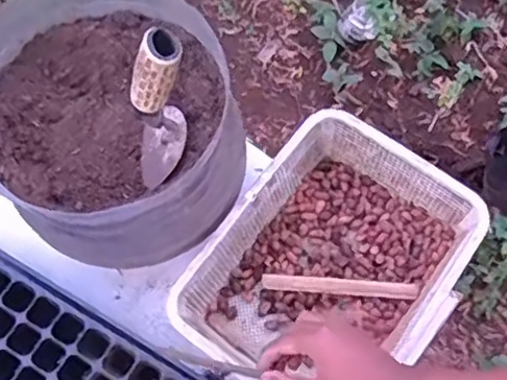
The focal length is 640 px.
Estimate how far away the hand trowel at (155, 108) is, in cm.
53.1
